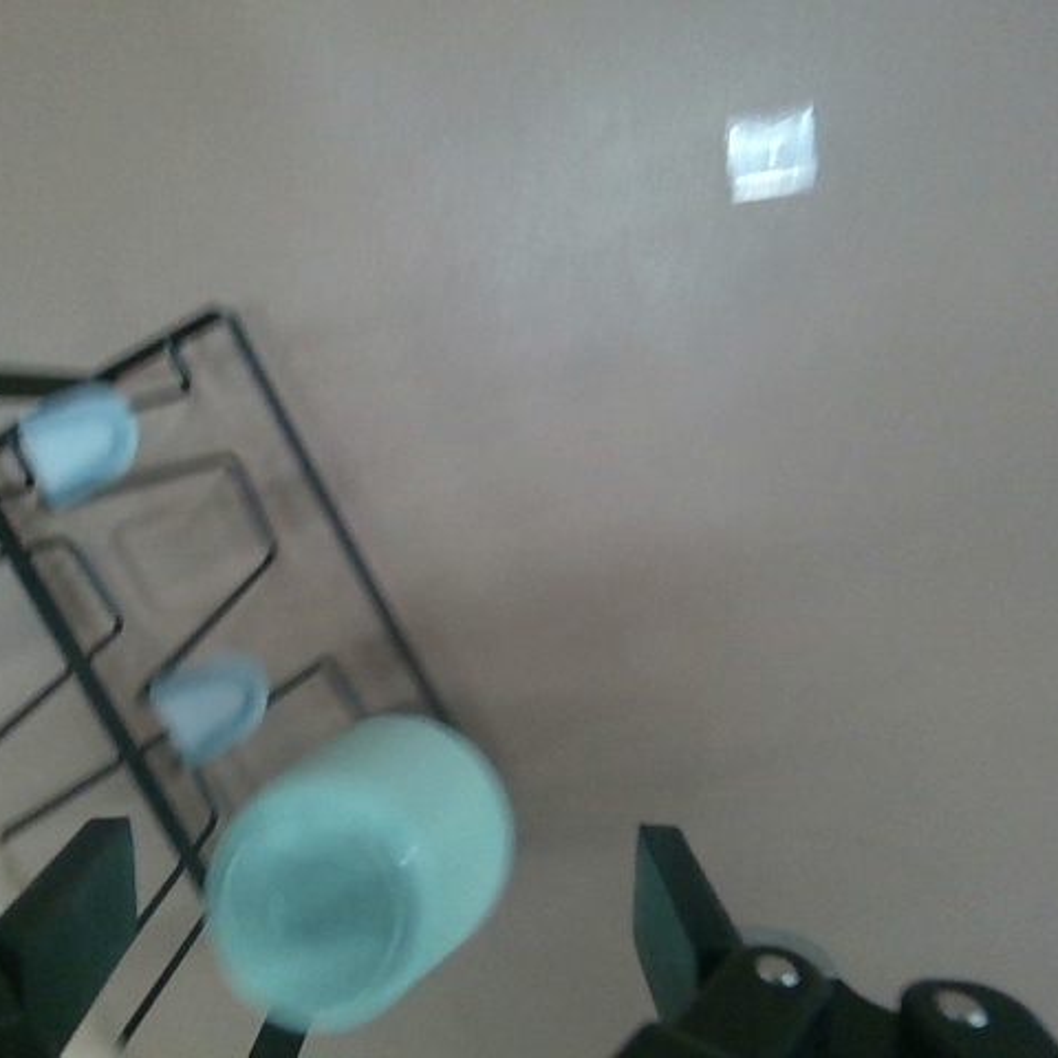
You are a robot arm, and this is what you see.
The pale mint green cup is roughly 6.1 cm across.
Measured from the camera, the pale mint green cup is 21.0 cm away.
